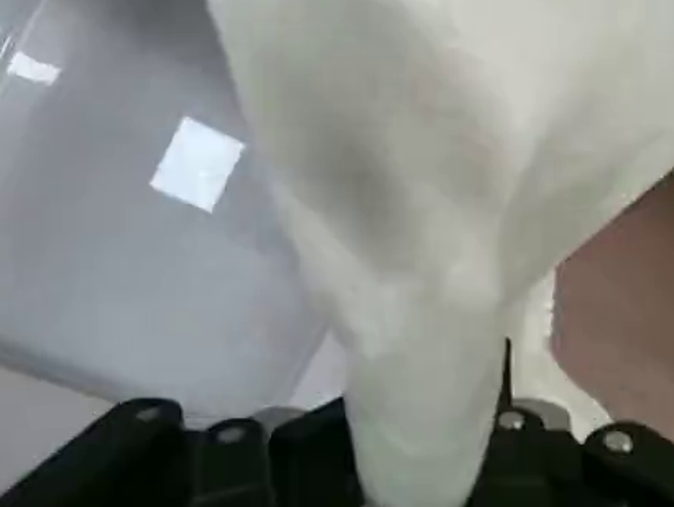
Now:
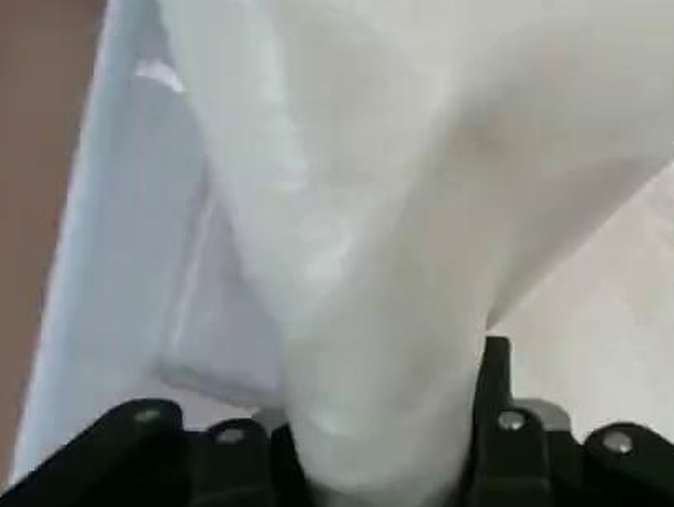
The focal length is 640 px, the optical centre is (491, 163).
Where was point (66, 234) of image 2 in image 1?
out of view
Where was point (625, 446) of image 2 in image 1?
on the gripper
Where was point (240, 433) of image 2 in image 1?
on the gripper
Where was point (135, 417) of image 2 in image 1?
on the gripper
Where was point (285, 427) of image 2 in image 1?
on the gripper
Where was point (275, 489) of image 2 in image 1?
on the gripper
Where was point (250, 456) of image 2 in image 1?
on the gripper
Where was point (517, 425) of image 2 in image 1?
on the gripper
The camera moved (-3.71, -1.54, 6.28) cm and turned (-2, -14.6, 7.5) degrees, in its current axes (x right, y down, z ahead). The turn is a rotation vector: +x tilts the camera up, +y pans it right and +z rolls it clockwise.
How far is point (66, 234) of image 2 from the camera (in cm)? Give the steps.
Match in image 1: out of view, so can't triangulate
Depth ≈ 22.7 cm
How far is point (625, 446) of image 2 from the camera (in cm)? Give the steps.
Match in image 1: it moves with the camera, so can't triangulate
Depth ≈ 10.1 cm
